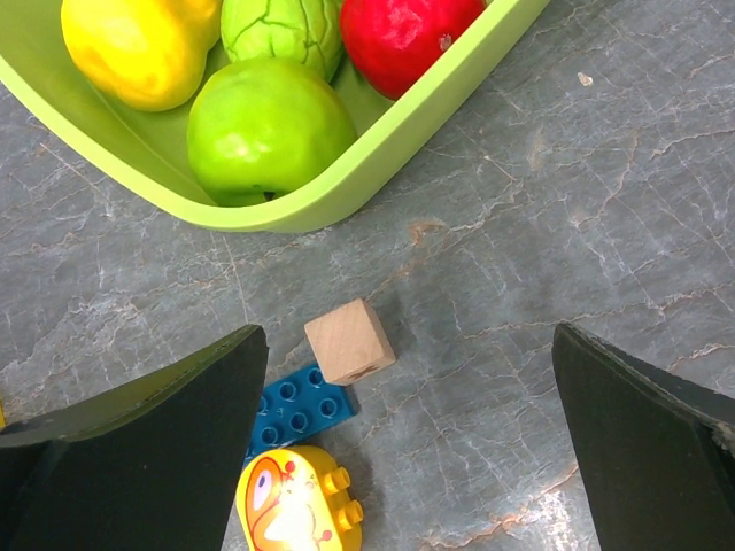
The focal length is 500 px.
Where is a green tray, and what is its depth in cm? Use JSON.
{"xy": [35, 68], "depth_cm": 25.6}
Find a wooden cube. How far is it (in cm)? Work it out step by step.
Location: (346, 333)
Edges: (317, 359), (382, 327)
Size in pixels = √((382 − 317)² + (359 − 327)²) = 72 px
Physical size ≈ 3.3 cm
Distance from the camera = focal length × physical size / size in pixels = 500 × 3.3 / 72 = 22.9 cm
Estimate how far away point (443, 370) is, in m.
0.25
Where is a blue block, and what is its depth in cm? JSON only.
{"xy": [306, 404], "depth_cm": 24.3}
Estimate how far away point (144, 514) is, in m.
0.08
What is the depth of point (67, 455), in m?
0.06
